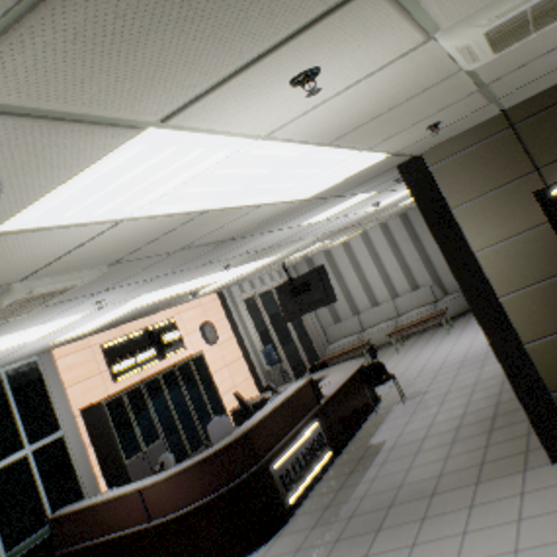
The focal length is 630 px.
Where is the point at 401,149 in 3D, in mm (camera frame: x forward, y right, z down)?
(5917, 1156, -1255)

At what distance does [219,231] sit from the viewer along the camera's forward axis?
585 centimetres

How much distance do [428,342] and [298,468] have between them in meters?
8.33

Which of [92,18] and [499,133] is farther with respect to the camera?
[499,133]

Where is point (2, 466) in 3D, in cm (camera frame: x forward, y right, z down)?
(931, -397, 259)

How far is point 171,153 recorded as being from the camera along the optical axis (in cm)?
274

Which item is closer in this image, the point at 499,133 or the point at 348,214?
the point at 499,133

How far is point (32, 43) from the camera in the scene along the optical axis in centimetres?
137

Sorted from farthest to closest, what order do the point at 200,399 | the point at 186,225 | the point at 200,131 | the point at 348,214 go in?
the point at 200,399 → the point at 348,214 → the point at 186,225 → the point at 200,131

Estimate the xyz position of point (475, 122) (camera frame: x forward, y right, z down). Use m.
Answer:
(6.33, 1.99, -1.62)

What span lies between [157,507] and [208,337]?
23.0ft

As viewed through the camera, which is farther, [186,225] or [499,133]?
[499,133]

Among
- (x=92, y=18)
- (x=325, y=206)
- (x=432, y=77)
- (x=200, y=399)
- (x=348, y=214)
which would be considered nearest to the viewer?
(x=92, y=18)

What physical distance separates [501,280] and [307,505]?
159 inches

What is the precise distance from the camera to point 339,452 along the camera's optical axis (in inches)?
411

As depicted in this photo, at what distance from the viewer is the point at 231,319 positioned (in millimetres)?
16081

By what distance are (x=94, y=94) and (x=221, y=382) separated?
43.6 feet

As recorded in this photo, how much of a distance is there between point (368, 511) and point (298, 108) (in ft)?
19.4

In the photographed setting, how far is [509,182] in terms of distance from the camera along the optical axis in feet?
21.4

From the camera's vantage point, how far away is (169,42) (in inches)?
66.0

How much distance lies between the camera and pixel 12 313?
4790 millimetres

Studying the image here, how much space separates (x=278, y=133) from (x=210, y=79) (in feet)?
3.93

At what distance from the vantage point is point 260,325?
58.1 ft
